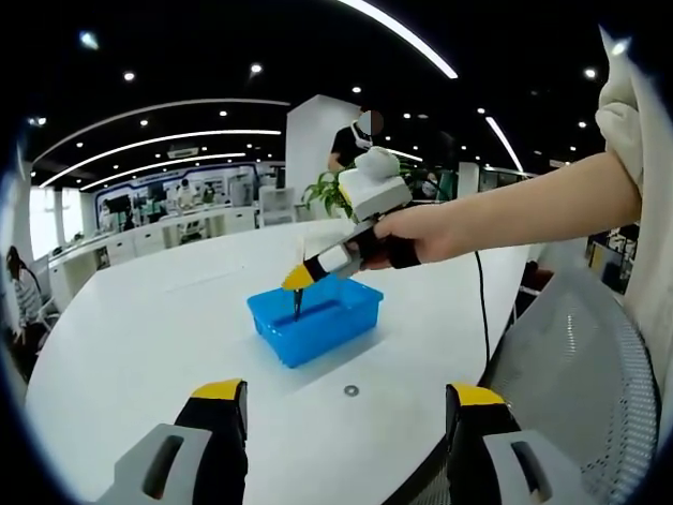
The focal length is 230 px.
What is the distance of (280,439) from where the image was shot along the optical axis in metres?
0.149

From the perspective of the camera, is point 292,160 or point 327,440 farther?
point 292,160

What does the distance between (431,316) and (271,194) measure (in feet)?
9.612

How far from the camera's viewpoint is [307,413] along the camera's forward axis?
0.181 meters

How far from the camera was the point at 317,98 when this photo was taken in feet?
9.065

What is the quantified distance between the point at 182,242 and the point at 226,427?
15.212 ft

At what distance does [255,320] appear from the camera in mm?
294

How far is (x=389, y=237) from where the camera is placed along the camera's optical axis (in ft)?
0.802

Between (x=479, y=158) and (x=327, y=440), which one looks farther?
(x=479, y=158)

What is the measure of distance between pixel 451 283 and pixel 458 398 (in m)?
0.451

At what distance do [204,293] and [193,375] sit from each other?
260mm

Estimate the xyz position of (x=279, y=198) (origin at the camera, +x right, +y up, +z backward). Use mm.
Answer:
(-789, 745, -2994)

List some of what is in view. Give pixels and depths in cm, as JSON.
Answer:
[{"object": "blue container", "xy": [315, 323], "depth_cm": 24.7}, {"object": "single washer", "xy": [350, 390], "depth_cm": 21.0}]

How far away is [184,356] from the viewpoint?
0.801ft

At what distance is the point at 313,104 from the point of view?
9.399 feet

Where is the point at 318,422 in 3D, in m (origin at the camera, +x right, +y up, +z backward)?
(-0.019, -0.160, -0.170)

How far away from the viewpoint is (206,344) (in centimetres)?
27.6

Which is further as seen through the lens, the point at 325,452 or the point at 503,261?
the point at 503,261
